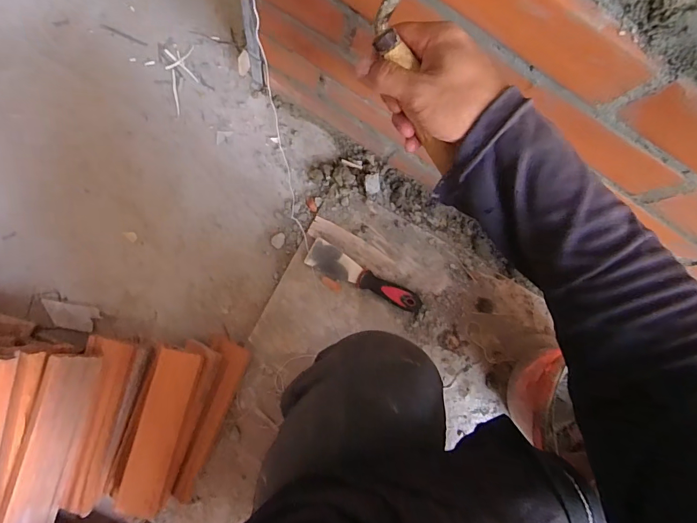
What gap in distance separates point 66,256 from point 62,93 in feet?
0.850

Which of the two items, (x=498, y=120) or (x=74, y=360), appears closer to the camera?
(x=498, y=120)

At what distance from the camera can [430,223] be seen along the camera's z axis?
69.9cm

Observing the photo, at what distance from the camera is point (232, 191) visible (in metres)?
0.650

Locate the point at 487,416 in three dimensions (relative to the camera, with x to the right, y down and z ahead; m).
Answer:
(0.235, 0.262, 0.680)

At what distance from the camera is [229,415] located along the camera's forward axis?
0.618m

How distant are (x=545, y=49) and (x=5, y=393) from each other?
0.675 metres

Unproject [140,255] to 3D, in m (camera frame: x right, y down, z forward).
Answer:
(-0.324, -0.010, 0.626)

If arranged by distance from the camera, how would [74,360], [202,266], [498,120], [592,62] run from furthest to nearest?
[202,266] > [74,360] > [592,62] > [498,120]

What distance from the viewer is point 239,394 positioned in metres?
0.625

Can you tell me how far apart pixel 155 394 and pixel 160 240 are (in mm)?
231

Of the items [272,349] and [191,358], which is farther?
[272,349]

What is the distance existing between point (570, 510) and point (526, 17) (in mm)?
377

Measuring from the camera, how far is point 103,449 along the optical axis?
22.05 inches

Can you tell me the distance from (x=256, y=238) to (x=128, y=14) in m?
0.413

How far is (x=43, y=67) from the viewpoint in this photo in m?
0.628

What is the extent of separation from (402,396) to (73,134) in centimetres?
64.4

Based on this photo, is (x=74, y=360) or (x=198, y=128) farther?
(x=198, y=128)

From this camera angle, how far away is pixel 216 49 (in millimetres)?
657

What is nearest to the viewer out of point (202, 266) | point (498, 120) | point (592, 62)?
point (498, 120)

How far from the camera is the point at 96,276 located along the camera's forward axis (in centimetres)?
61.1

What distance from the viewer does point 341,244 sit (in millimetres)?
654

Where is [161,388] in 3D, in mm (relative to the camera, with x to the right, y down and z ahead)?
(-257, 175, 552)
